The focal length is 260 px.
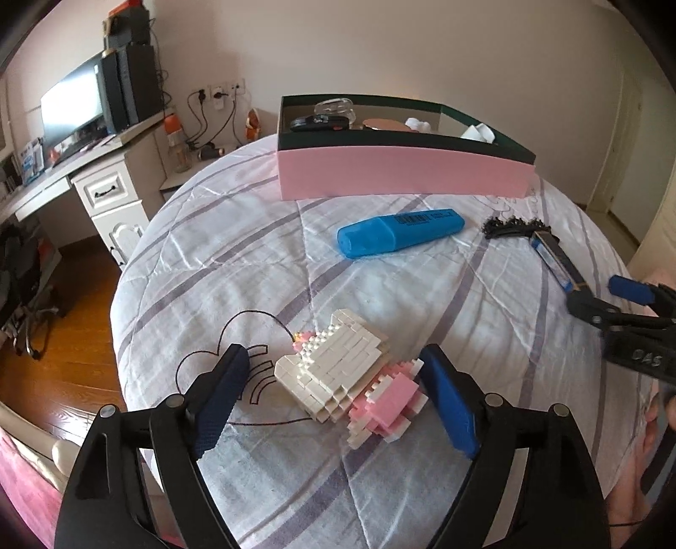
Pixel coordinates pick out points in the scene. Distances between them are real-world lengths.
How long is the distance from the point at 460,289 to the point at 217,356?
135 millimetres

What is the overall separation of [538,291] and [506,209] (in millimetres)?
109

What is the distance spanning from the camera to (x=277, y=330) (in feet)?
0.391

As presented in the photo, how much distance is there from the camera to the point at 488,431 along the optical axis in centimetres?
5.3

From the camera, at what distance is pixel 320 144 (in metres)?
0.178

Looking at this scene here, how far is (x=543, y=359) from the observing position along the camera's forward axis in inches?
4.05

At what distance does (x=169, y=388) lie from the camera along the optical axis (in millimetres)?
95

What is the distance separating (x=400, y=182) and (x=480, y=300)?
12.6 centimetres

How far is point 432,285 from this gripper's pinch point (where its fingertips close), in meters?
0.067

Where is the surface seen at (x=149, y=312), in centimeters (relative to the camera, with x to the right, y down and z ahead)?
(-10.4, 2.0, 12.3)

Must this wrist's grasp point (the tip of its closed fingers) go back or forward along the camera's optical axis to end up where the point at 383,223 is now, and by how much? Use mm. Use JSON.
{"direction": "forward", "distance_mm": 26}

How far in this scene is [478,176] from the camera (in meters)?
0.212

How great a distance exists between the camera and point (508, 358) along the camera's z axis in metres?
0.107

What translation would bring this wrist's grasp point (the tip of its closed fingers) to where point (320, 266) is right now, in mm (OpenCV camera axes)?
(-6, -41, 20)

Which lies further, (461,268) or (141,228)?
(141,228)

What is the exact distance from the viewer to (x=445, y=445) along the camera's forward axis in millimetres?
81

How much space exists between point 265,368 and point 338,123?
16.6cm

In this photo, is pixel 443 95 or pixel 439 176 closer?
pixel 439 176

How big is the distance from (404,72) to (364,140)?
126.1cm

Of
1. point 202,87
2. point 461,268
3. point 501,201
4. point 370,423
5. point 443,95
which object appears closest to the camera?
point 370,423

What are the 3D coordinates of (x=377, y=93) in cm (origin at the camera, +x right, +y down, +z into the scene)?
(22.9, -91.8, 104.5)

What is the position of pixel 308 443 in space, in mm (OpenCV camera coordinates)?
(-8, 63, 84)

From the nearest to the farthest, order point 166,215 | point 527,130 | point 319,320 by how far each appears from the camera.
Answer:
point 319,320
point 166,215
point 527,130

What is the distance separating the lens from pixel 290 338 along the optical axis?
116 millimetres

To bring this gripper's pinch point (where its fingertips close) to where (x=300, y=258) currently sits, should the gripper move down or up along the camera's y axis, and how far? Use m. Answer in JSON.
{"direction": "up", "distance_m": 0.046}

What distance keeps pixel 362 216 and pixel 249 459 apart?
168 millimetres

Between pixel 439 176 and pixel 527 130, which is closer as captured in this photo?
pixel 439 176
